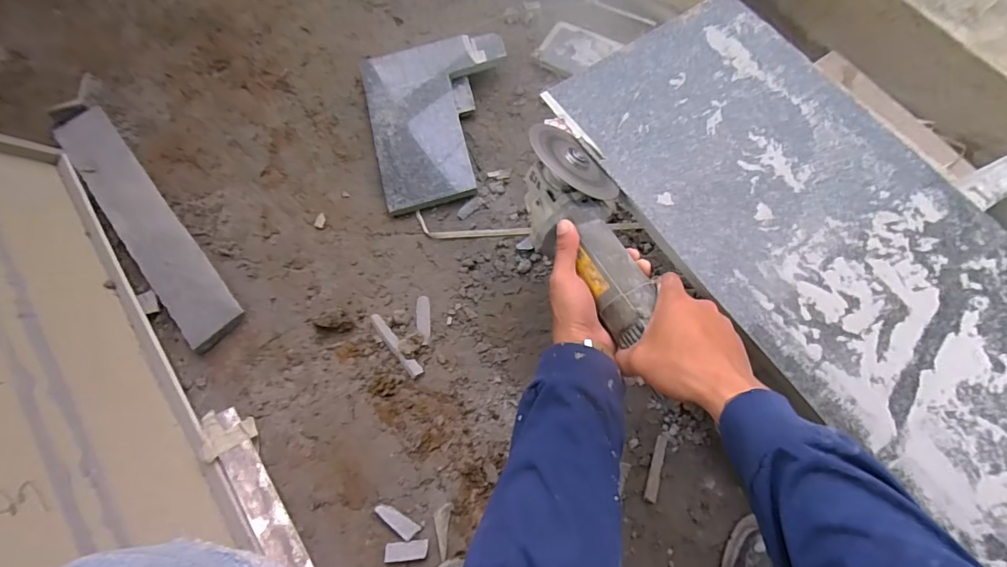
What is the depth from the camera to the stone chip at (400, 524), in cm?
57.4
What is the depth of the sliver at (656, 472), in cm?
58.5
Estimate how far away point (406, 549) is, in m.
0.556
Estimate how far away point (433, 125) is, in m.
0.738
